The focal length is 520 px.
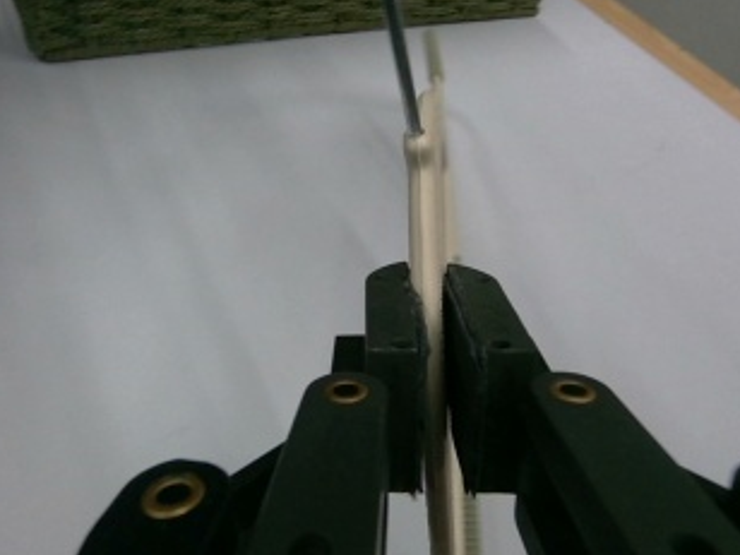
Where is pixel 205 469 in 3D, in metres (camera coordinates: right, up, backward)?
(-0.019, -0.022, -0.061)

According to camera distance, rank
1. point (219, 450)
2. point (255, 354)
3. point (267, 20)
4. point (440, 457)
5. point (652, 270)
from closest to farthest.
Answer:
point (440, 457) → point (219, 450) → point (255, 354) → point (652, 270) → point (267, 20)

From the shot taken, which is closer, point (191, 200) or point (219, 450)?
point (219, 450)

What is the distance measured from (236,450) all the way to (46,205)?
0.146 metres

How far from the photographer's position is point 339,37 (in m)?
0.365

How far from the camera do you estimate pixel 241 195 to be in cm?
25.7

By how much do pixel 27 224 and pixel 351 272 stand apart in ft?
0.467

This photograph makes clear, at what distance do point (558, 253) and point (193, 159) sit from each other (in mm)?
194

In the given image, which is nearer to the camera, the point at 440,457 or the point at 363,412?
the point at 363,412

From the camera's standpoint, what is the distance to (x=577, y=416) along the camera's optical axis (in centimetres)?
6.5

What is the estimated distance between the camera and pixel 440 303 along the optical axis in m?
0.096

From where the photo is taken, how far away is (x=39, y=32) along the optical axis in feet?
0.934

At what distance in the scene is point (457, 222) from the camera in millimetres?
270

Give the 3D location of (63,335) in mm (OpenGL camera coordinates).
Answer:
(-116, -22, -199)

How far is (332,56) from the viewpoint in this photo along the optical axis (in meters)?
0.348

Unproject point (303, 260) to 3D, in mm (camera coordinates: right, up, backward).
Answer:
(-30, 8, -239)

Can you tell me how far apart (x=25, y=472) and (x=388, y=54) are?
31.4 cm

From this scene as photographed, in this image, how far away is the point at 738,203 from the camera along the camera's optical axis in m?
0.320

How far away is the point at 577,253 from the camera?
27.0cm

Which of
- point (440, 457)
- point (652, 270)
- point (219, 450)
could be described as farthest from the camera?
point (652, 270)

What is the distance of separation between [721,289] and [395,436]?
0.872ft

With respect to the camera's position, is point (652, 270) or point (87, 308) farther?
point (652, 270)

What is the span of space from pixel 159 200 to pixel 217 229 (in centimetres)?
3.3
